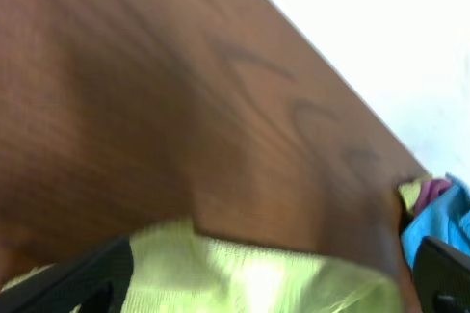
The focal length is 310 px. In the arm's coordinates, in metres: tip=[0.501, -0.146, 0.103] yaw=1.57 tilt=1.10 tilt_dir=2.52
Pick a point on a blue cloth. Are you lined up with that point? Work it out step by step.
Blue cloth: at (451, 221)
Spot straight below the gripper: (108, 250)
Offset right in the picture: about 0.417 m
Offset up in the picture: about 0.043 m
Picture right, in the arm's axes = (cos(yaw), sin(yaw)) = (cos(1.57), sin(1.57)) = (0.001, 1.000)
Picture up, in the arm's axes = (-sin(yaw), cos(yaw)) = (-1.000, 0.001)
Move = offset right * picture right + offset up * picture up = 0.417 * (0.001, 1.000) + 0.043 * (-1.000, 0.001) = (-0.043, 0.417) m
Goal = tip + move = (0.501, -0.146) + (-0.043, 0.417) = (0.458, 0.271) m
Distance to move = sqrt((-0.043)^2 + 0.417^2) = 0.419 m
Lined up (within 0.02 m)? 0.419 >= 0.02, so no
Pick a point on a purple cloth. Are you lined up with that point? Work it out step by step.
Purple cloth: at (433, 188)
Spot straight below the gripper: (108, 250)
Offset right in the picture: about 0.434 m
Offset up in the picture: about 0.094 m
Picture right, in the arm's axes = (cos(yaw), sin(yaw)) = (cos(1.57), sin(1.57)) = (0.001, 1.000)
Picture up, in the arm's axes = (-sin(yaw), cos(yaw)) = (-1.000, 0.001)
Move = offset right * picture right + offset up * picture up = 0.434 * (0.001, 1.000) + 0.094 * (-1.000, 0.001) = (-0.094, 0.434) m
Goal = tip + move = (0.501, -0.146) + (-0.094, 0.434) = (0.407, 0.288) m
Distance to move = sqrt((-0.094)^2 + 0.434^2) = 0.444 m
Lined up (within 0.02 m)? 0.444 >= 0.02, so no
